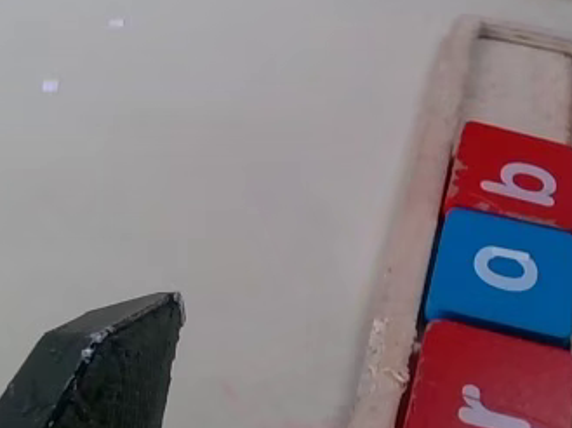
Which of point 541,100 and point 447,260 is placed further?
point 541,100

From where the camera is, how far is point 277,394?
0.461 ft

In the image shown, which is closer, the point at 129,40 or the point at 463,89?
the point at 463,89

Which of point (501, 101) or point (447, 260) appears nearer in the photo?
point (447, 260)

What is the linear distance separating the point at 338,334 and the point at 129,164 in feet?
0.249

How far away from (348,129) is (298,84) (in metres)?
0.025

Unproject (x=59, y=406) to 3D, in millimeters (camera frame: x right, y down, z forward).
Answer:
(-22, 19, 68)

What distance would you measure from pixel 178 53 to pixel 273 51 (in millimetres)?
30

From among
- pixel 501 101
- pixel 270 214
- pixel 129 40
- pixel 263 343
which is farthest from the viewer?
pixel 129 40

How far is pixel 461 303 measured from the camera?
141mm

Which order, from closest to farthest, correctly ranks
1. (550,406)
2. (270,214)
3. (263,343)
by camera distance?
1. (550,406)
2. (263,343)
3. (270,214)

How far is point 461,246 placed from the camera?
0.153m

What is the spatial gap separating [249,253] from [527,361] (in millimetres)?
70

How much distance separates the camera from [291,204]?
0.178m

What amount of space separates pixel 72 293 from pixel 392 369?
0.074 m

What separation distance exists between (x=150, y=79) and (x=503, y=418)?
0.474ft

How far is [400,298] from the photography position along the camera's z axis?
14.8cm

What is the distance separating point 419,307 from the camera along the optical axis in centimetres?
14.7

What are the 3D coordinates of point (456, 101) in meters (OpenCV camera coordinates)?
(0.049, -0.032, 0.198)

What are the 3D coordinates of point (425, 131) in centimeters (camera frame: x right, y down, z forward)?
(3.9, -2.3, 19.0)

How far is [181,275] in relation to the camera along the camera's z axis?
0.162m

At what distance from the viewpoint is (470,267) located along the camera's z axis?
5.85 inches

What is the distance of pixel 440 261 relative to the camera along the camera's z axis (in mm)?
150
